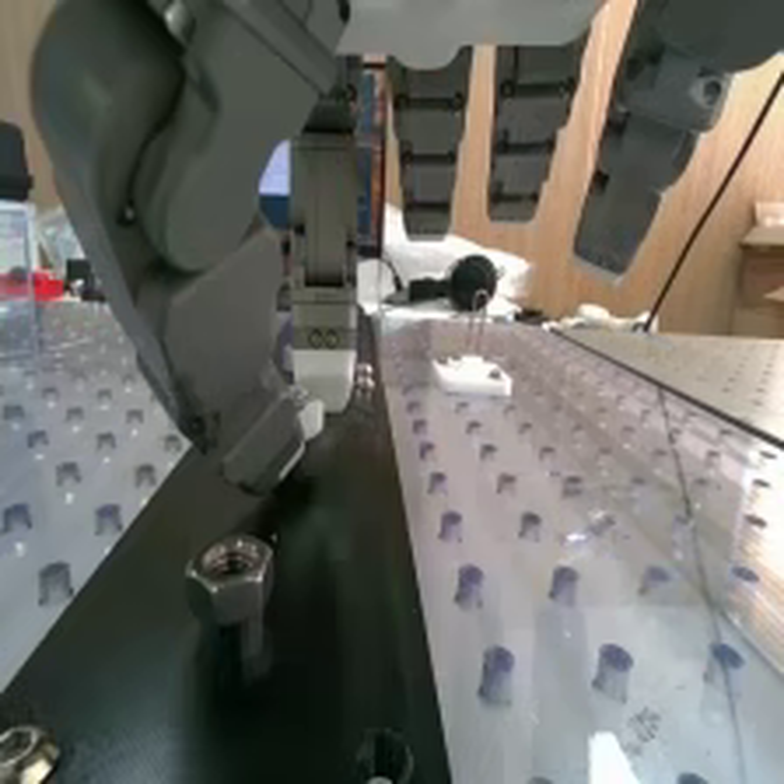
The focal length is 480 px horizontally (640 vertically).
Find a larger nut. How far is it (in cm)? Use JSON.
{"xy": [229, 582], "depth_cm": 7.5}
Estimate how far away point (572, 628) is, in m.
0.106
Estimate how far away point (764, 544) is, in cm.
14.1
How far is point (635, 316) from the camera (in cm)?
279.8
